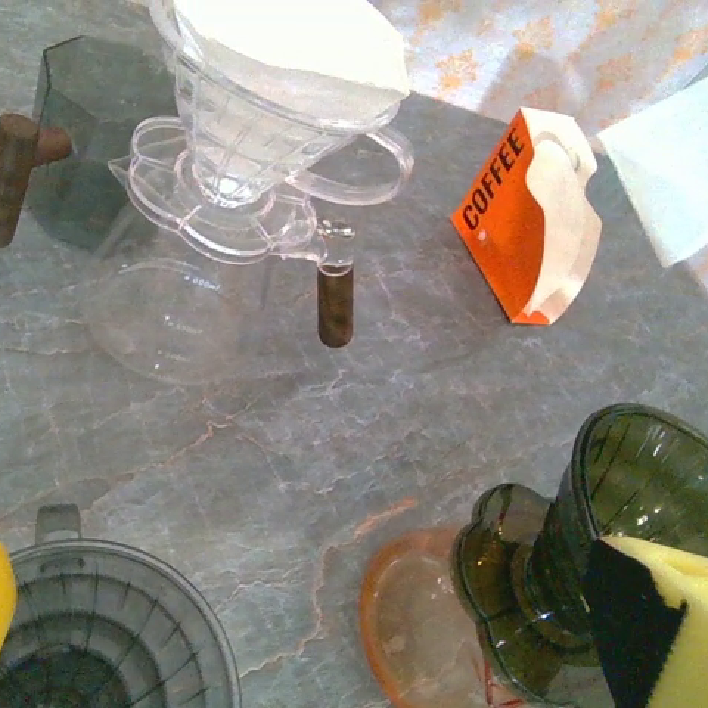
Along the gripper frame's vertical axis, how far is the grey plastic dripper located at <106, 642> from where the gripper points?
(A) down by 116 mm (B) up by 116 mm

(A) down by 116 mm

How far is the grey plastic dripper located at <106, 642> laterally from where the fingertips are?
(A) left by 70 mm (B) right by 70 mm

(A) left by 70 mm

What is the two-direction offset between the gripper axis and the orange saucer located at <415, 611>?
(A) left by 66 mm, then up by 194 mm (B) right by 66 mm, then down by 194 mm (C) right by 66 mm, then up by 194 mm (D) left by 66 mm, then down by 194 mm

(B) right by 66 mm, then down by 194 mm

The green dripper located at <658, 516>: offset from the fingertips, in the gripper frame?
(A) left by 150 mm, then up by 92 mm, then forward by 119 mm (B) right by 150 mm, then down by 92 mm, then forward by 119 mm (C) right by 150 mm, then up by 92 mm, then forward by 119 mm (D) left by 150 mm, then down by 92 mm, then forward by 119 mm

(B) right by 150 mm, then down by 92 mm, then forward by 119 mm

